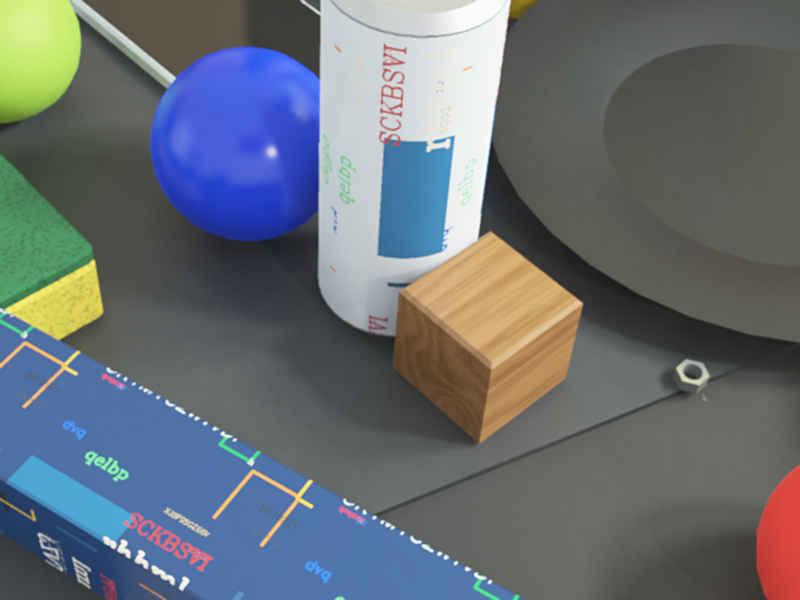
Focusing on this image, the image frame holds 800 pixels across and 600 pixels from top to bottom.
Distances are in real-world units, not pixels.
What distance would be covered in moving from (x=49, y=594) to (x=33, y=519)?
2.6cm

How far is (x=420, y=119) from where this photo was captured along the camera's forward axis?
0.382 m

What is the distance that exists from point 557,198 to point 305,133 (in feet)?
0.326

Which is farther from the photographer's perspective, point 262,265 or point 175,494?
point 262,265

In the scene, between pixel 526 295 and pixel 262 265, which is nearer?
pixel 526 295

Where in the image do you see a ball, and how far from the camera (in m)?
(240, 144), 0.436 m

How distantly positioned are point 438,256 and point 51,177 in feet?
0.533

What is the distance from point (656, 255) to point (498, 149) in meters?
0.071

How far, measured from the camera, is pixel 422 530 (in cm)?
41.3

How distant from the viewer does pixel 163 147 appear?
17.66 inches

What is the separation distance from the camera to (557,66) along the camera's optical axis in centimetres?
54.1

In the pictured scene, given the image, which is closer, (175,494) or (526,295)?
(175,494)

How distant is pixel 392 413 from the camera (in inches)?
17.24

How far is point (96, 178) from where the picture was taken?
50.2cm

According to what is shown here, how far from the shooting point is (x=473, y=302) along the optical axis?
0.417 meters

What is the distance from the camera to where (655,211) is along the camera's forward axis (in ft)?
1.641

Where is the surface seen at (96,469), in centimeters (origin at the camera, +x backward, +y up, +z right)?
(-37.5, -4.7, -8.4)

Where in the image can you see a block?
[484, 335]

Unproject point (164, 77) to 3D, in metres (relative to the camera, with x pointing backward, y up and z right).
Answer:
(-0.532, 0.088, -0.093)
